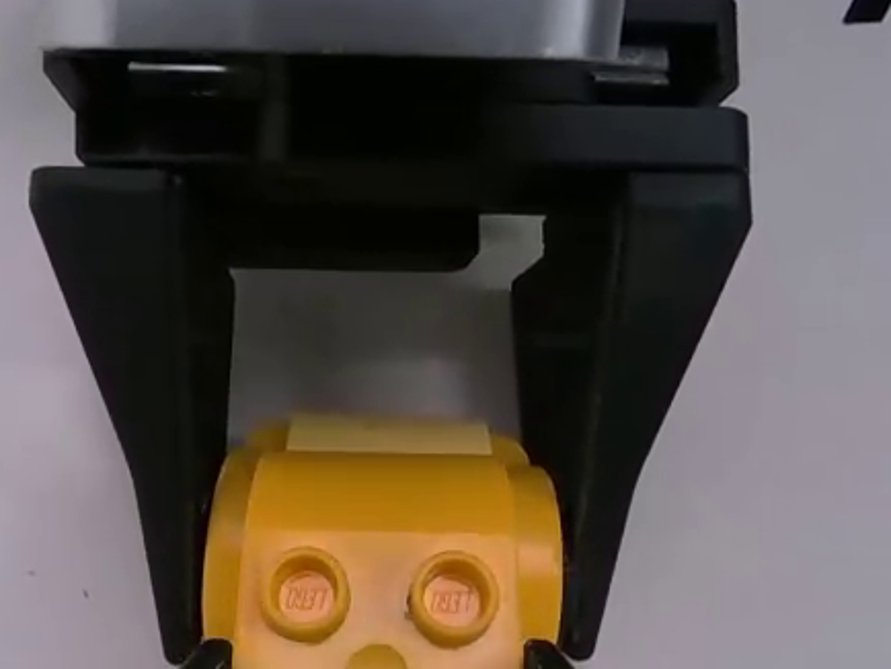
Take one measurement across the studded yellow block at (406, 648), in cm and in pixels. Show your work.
Actual size ≈ 3.2 cm
Edge pixels: (233, 648), (522, 648)
Apparent size = 522 - 233 = 289 px
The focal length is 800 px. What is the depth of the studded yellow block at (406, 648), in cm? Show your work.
Depth = focal length · actual size / apparent size = 800 · 3.2 / 289 = 8.9 cm
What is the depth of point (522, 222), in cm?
19.4
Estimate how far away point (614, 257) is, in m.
0.111
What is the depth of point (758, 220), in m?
0.196
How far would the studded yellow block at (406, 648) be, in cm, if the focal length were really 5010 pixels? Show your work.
Depth = focal length · actual size / apparent size = 5010 · 3.2 / 289 = 55.5 cm
